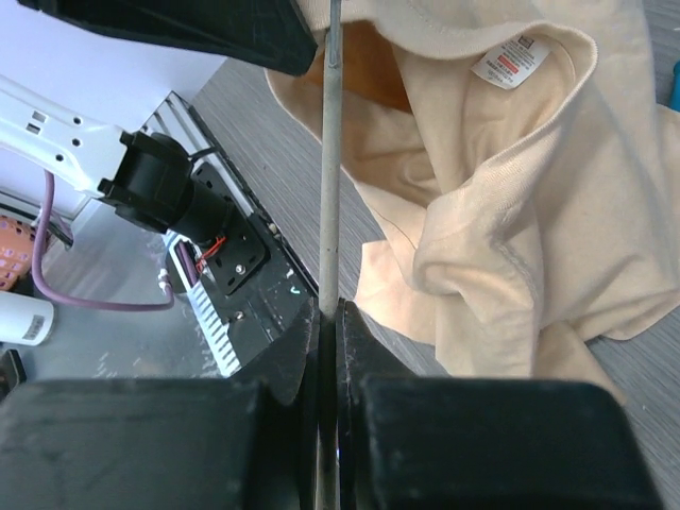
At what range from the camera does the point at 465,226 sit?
0.19 meters

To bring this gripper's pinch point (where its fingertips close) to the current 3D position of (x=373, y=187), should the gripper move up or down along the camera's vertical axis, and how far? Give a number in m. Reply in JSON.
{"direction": "up", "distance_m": 0.056}

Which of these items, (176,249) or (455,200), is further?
(176,249)

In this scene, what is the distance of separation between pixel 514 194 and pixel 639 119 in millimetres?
154

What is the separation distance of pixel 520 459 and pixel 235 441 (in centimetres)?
2.3

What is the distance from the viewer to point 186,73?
674 mm

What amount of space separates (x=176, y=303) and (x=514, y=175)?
0.43 metres

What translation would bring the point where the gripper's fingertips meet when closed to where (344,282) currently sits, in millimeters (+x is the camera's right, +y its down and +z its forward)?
(12, 3, 242)

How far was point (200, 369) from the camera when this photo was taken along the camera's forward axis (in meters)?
0.45

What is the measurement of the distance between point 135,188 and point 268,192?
150 mm

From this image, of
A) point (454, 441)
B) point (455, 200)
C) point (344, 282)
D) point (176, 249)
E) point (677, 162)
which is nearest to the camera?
point (454, 441)

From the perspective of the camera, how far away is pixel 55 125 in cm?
33.6

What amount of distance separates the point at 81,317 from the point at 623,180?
2.172 ft

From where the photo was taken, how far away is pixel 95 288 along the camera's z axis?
0.61 m

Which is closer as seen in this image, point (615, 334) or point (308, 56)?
point (308, 56)

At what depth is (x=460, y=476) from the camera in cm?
3.0

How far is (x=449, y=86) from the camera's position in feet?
0.64

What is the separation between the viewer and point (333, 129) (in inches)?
5.48

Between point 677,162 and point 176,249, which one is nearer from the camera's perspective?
point 677,162

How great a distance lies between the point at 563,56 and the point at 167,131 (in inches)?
23.85

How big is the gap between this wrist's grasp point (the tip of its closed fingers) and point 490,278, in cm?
8.5

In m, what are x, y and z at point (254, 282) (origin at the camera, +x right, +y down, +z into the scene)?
(-0.086, 0.024, 0.449)

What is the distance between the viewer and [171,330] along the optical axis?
490 mm

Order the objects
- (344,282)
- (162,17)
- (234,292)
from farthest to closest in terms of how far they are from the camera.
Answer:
(234,292) → (344,282) → (162,17)

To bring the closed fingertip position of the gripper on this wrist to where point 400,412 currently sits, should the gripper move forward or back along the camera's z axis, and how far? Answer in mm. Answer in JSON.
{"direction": "back", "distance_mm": 115}

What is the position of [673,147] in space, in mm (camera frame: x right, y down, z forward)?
(216, -72, 263)

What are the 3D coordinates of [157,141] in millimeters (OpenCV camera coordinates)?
(-168, -112, 395)
